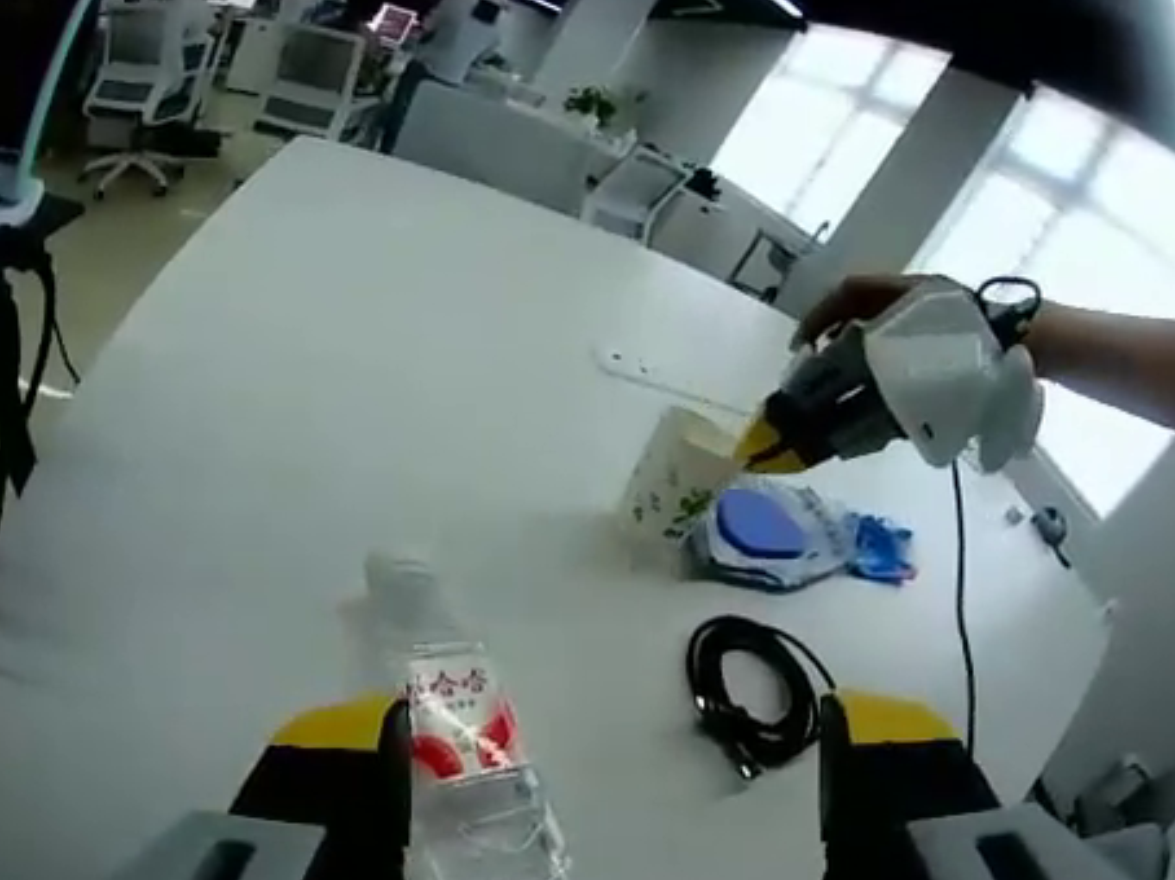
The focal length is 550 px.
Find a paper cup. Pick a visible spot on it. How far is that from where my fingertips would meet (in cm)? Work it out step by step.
Where the fingertips would meet: at (605, 672), depth ≈ 12.4 cm
Paper cup: at (684, 467), depth ≈ 34.5 cm
Forward = object depth - fingertip depth = 34.5 - 12.4 = 22.1 cm
Right of the fingertips ≈ 4.6 cm
Down from the fingertips ≈ -4.7 cm
Distance = √(forward² + right² + down²) = √(22.1² + 4.6² + (-4.7)²) = 23.1 cm
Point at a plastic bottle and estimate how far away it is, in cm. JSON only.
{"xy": [487, 850], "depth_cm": 15.6}
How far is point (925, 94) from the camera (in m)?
2.46
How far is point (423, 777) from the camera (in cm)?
15.5
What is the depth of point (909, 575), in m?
0.56
